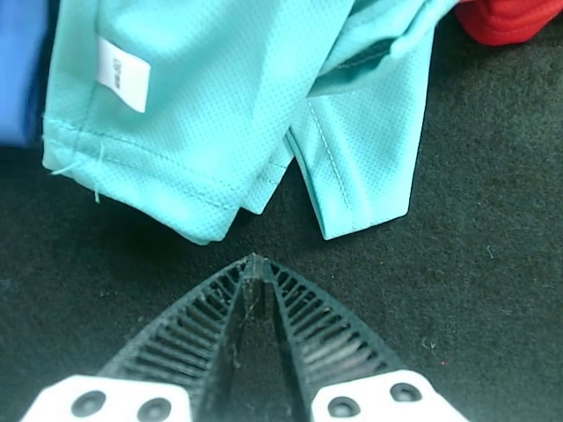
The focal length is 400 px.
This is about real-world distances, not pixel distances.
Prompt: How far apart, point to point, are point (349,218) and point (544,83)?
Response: 9.5 cm

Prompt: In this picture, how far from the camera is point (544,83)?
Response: 16.0 cm

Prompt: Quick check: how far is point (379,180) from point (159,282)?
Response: 9.6 cm

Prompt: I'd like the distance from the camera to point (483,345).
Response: 14.5 cm

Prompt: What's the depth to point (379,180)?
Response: 15.8 cm

